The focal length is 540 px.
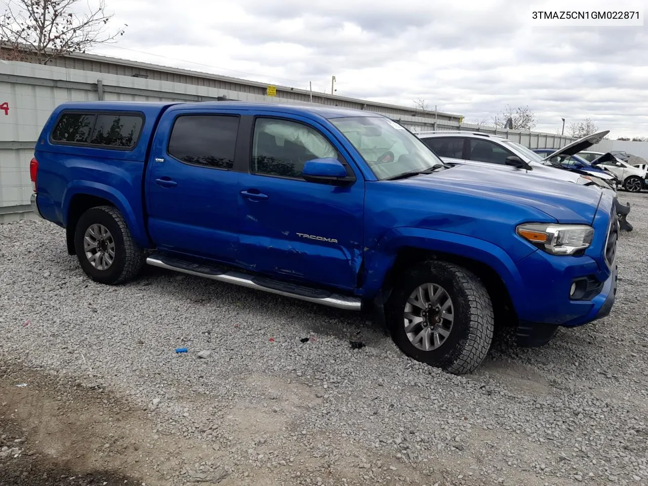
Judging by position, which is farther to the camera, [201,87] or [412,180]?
[201,87]

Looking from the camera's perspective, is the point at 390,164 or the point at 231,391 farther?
the point at 390,164

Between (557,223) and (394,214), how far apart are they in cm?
110

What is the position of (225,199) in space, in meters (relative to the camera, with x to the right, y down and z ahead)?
(-0.87, -0.38, 4.71)

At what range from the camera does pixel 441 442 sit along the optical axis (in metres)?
3.13

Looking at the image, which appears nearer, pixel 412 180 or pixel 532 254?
pixel 532 254

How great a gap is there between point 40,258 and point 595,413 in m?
6.18

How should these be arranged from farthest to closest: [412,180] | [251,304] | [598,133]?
[598,133] > [251,304] > [412,180]

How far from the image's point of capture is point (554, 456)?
302 cm

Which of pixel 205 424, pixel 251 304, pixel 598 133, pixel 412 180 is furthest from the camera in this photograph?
pixel 598 133

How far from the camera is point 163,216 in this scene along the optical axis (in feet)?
16.8

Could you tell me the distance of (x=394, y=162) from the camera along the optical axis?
180 inches

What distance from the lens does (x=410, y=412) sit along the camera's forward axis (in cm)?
342

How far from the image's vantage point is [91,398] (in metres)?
3.52

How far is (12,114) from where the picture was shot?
8070mm

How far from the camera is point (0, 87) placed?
7848mm

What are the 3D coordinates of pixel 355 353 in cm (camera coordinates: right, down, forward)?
(25, 87, 423)

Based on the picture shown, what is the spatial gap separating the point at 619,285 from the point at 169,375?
17.2 feet

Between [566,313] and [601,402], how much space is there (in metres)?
0.66

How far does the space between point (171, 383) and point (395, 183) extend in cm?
216

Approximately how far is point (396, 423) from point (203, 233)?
2.52 m

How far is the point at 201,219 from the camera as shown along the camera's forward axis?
192 inches

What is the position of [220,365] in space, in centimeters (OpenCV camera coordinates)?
(-77, 91, 399)
